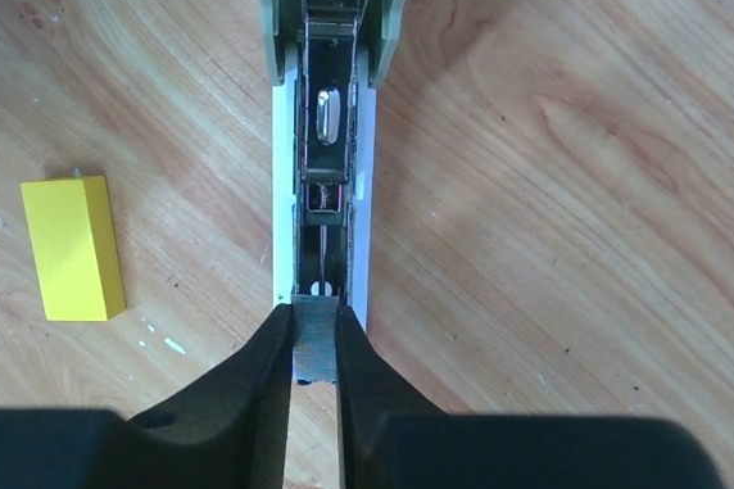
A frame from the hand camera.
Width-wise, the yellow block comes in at 3 cm.
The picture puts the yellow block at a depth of 18 cm.
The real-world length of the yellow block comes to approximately 5 cm.
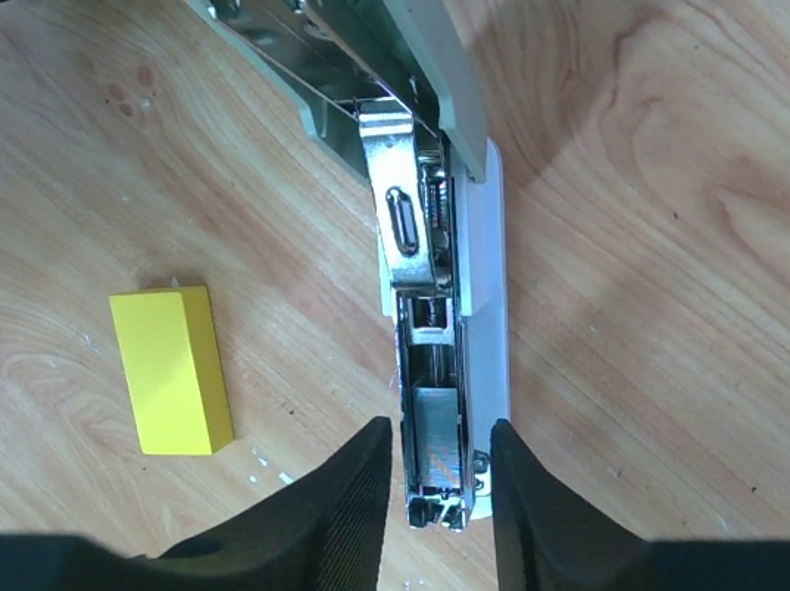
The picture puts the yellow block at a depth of 18 cm.
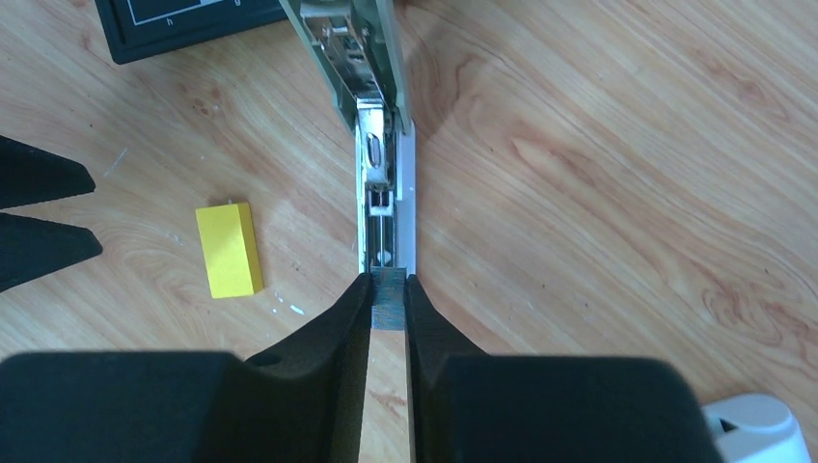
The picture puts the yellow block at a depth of 22 cm.
